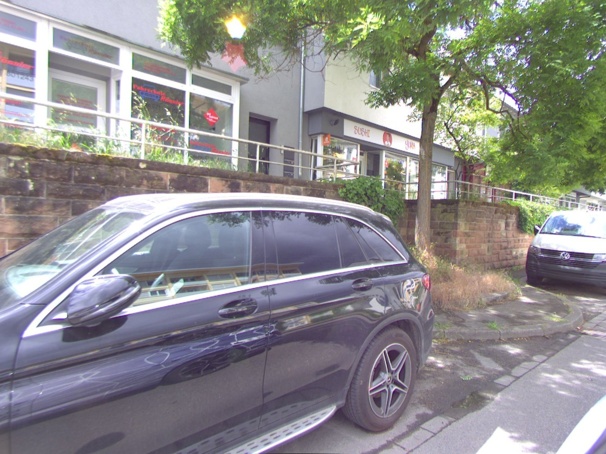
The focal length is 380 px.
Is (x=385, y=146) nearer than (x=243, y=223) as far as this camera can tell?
No

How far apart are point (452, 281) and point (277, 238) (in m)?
5.20

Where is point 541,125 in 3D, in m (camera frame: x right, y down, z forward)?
(3.24, -1.33, 5.10)

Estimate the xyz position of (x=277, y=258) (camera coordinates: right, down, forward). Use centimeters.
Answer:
(-24, 28, 356)

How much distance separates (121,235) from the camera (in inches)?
68.6

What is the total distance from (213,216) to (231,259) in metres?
1.64

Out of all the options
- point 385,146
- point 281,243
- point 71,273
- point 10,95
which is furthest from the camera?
point 385,146

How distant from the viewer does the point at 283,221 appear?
2274mm

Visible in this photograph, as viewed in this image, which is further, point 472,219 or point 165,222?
point 472,219

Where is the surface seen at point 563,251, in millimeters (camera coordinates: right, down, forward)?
(6057, 553, 8790)

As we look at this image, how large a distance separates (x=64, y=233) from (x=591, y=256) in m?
9.93

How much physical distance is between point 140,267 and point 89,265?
0.38 m

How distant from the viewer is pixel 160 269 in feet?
10.3

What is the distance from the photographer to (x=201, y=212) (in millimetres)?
1968

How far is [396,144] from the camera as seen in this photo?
13860 mm

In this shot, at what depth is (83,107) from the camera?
3805 millimetres

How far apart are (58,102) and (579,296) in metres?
9.77

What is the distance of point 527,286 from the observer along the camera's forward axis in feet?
27.6

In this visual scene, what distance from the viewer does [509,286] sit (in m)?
7.19

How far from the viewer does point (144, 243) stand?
5.87 feet

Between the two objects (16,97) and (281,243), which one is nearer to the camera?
(281,243)

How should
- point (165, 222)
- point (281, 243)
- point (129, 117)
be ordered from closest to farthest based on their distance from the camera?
point (165, 222), point (281, 243), point (129, 117)

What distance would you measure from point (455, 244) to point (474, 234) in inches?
30.9
